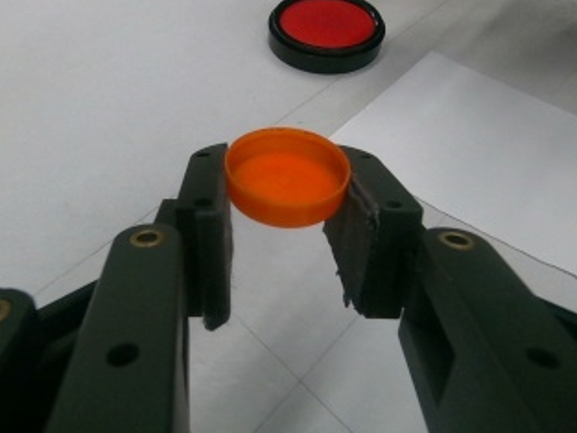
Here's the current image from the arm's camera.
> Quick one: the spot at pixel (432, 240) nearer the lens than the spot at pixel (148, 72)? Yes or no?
yes
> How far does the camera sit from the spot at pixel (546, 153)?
20.7 cm
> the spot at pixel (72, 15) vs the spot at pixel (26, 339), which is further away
the spot at pixel (72, 15)
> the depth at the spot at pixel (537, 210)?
18.6 cm
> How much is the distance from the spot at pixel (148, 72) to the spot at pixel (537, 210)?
20.9 cm
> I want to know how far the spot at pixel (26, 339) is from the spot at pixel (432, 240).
7.4 cm
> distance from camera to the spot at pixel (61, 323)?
6.9 cm
